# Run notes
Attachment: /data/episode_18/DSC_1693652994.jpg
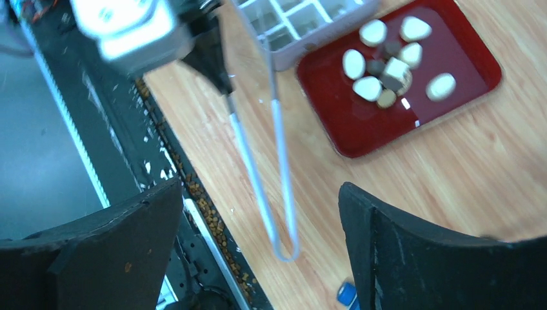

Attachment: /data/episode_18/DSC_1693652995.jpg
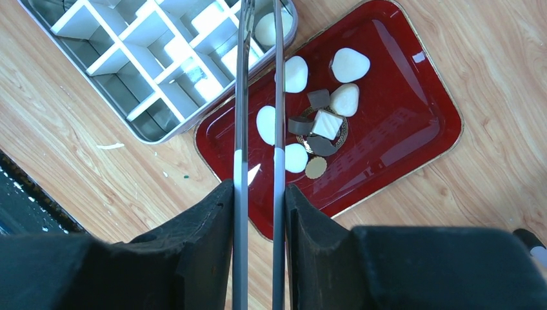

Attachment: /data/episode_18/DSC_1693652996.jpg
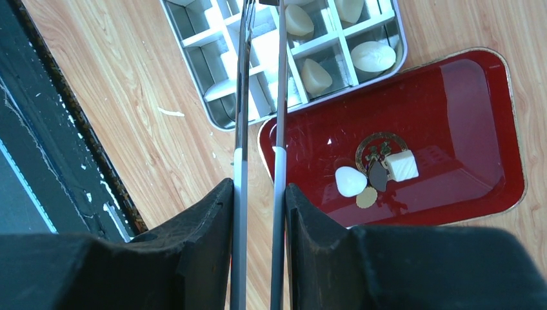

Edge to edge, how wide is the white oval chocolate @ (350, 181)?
approx. 32 millimetres
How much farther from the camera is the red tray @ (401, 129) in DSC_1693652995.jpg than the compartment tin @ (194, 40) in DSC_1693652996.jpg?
41 millimetres
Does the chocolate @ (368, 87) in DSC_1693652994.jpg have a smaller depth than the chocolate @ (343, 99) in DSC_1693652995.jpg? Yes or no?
no
